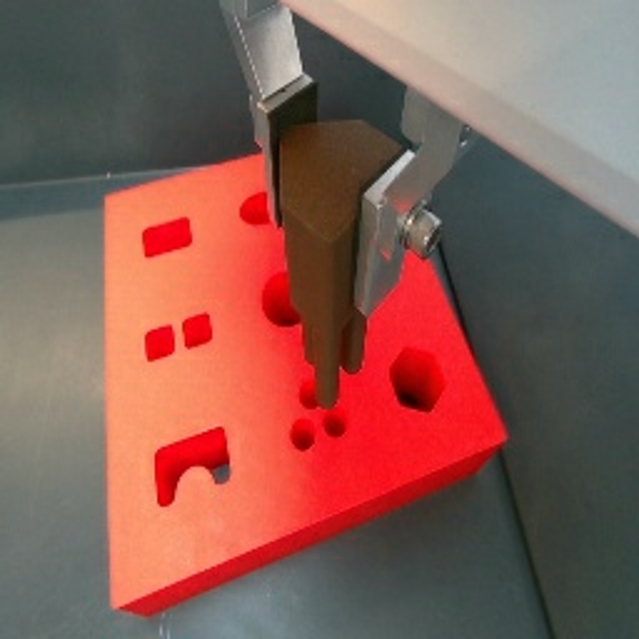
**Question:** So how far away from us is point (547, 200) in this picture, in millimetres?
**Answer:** About 288 mm

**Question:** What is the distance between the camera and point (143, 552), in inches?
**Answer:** About 8 in

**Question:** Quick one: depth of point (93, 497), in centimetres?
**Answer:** About 26 cm

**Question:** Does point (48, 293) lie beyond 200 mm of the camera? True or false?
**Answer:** True

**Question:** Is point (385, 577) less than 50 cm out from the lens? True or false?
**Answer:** True

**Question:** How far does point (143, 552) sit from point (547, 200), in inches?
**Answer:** About 13 in

